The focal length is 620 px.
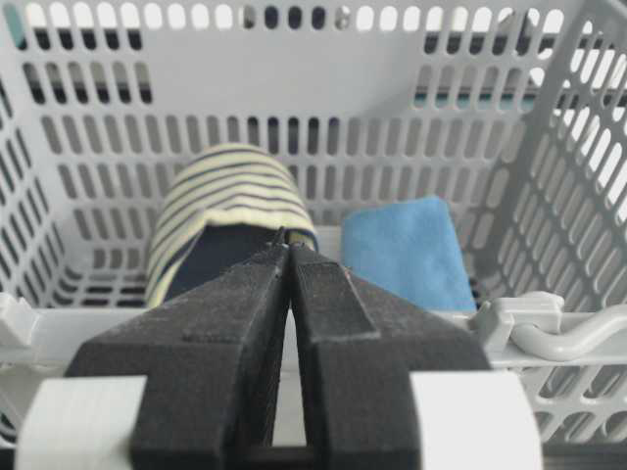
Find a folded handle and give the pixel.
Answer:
[567,338]

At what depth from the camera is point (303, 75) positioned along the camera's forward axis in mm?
423

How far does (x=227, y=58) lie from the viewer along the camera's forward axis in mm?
412

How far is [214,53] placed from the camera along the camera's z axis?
0.41 m

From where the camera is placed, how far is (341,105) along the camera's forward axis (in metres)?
0.44

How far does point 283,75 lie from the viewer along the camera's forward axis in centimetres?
42.3

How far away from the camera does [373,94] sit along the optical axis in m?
0.44

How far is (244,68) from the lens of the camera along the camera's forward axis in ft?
1.37
